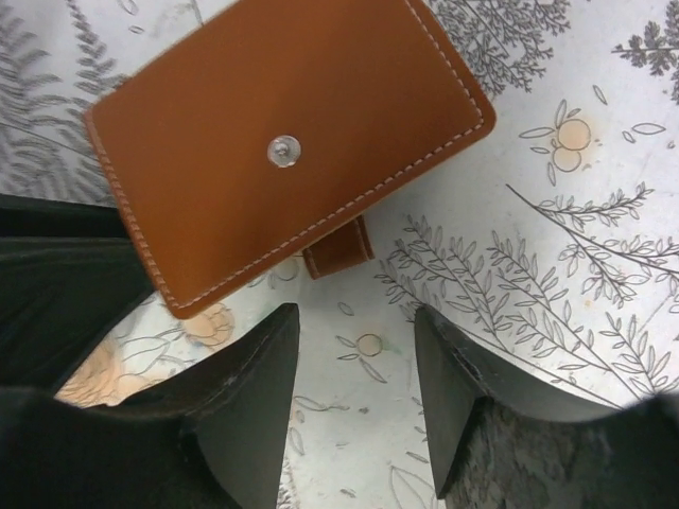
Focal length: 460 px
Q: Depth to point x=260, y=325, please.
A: 12.3 cm
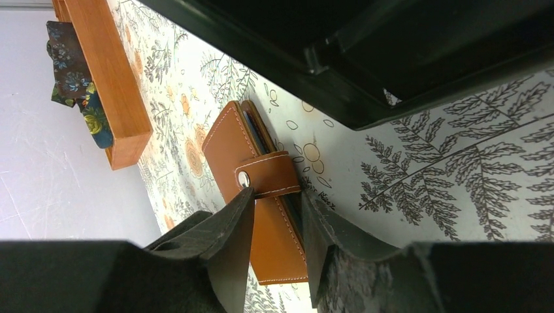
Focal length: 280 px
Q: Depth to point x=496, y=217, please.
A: 8.2 cm
